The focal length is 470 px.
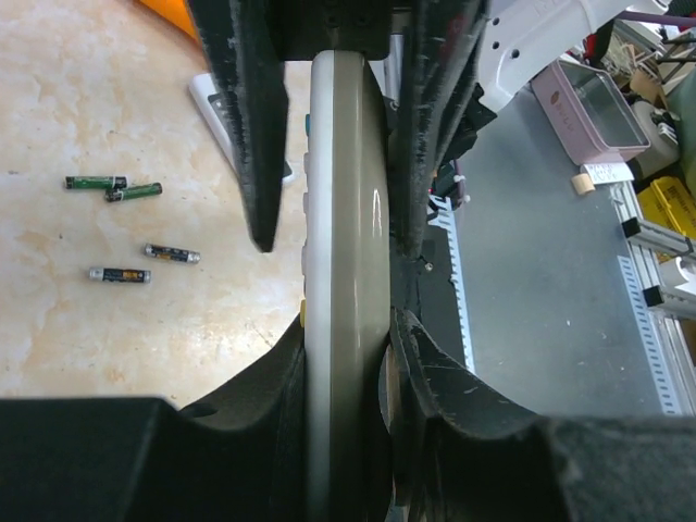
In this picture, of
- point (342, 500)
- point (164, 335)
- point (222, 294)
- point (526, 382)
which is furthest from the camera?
point (526, 382)

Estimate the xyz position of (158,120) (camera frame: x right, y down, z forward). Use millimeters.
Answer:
(-174, -129, 432)

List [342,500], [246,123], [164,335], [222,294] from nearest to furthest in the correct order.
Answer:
[342,500], [246,123], [164,335], [222,294]

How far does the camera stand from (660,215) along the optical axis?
2.196 m

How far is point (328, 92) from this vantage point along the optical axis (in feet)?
0.415

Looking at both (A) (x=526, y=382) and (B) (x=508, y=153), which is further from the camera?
(B) (x=508, y=153)

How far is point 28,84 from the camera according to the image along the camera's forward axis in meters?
0.386

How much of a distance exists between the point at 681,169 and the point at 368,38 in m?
2.706

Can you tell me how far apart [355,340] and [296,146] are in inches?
16.42

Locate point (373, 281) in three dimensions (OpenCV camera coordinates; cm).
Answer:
(0.7, 0.5, 12.1)

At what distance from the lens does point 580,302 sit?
2.093 feet

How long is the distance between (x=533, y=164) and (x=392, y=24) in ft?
2.098

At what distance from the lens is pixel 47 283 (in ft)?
1.098

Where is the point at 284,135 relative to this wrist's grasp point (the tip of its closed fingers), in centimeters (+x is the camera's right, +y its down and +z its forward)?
(-2.5, -6.2, 1.2)

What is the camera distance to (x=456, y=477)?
6.3 cm

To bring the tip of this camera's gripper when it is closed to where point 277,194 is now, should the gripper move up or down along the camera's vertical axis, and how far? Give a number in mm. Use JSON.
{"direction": "up", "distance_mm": 41}

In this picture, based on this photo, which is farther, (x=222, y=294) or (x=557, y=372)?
(x=557, y=372)

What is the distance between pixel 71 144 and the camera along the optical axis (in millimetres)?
383

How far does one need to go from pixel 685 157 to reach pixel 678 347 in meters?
2.000

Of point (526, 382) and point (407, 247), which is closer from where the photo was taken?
point (407, 247)

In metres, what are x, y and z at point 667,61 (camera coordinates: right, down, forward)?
(1.897, -1.185, 2.720)

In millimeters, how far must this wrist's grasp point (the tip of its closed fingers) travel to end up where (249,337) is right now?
261

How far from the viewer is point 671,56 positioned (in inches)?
107.76

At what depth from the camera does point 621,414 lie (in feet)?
1.922

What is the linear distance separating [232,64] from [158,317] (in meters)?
0.282

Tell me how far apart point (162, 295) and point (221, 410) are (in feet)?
1.050

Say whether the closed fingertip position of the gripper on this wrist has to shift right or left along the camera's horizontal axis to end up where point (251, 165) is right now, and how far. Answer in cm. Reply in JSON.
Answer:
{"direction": "left", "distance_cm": 3.0}
